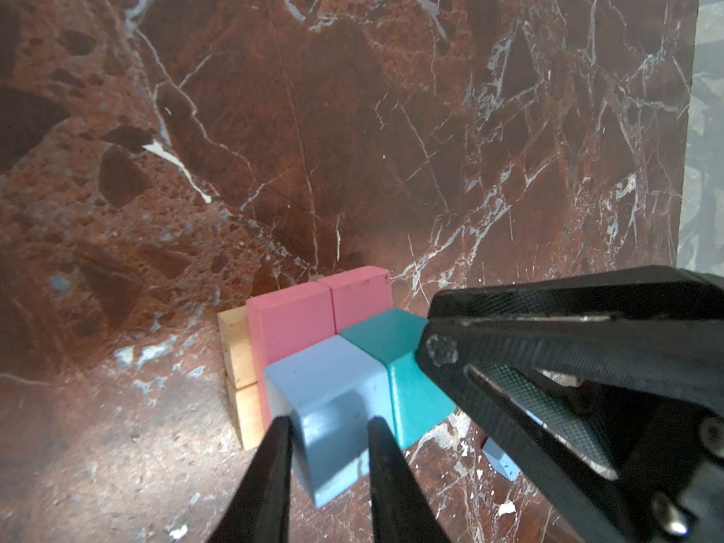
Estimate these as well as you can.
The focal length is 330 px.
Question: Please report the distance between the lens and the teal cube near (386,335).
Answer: around 12 centimeters

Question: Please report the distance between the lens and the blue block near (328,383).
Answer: around 10 centimeters

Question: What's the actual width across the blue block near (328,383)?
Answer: around 3 centimeters

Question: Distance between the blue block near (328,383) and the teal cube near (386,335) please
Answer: around 3 centimeters

